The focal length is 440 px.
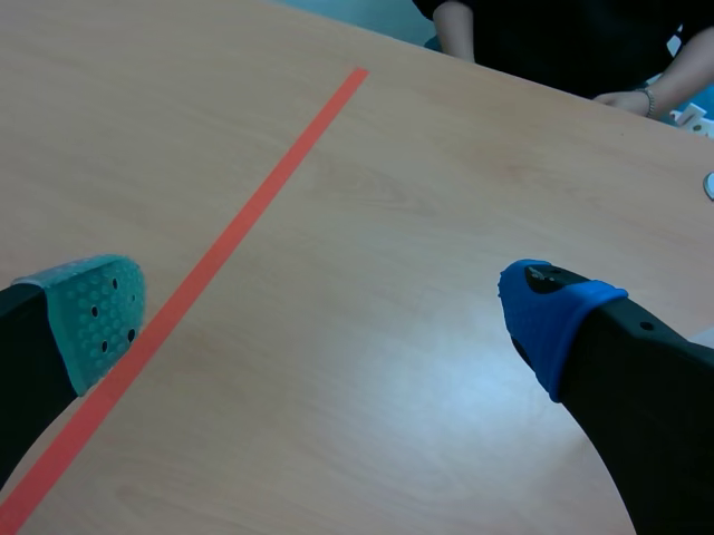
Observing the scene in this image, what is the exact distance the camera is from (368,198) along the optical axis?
0.454 m

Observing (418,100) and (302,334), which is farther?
(418,100)

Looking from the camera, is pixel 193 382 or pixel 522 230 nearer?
pixel 193 382

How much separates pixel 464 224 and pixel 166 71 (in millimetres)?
413

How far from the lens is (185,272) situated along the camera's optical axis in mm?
387

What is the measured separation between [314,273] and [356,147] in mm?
174

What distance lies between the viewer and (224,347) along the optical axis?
0.352 m

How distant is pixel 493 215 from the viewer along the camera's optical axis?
1.498 ft

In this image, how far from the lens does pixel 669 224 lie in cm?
47.4

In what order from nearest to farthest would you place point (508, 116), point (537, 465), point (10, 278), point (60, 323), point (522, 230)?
point (60, 323)
point (537, 465)
point (10, 278)
point (522, 230)
point (508, 116)

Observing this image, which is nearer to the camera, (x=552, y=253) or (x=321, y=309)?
(x=321, y=309)

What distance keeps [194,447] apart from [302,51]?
50.6 cm

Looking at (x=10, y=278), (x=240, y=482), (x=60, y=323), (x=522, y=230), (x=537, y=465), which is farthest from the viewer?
(x=522, y=230)

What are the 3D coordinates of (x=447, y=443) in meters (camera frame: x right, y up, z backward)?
(0.063, -0.134, -0.328)

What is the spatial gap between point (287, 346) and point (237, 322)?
4.8 cm

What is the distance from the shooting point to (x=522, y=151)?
0.518 meters

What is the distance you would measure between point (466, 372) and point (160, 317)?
25.9cm

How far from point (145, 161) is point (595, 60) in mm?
731

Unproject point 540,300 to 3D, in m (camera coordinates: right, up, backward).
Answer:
(0.040, -0.008, -0.098)

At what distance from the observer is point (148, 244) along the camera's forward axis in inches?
15.69

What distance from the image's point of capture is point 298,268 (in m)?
0.400

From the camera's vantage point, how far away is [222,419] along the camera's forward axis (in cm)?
32.2

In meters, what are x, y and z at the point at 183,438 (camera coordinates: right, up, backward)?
(-0.130, -0.125, -0.312)
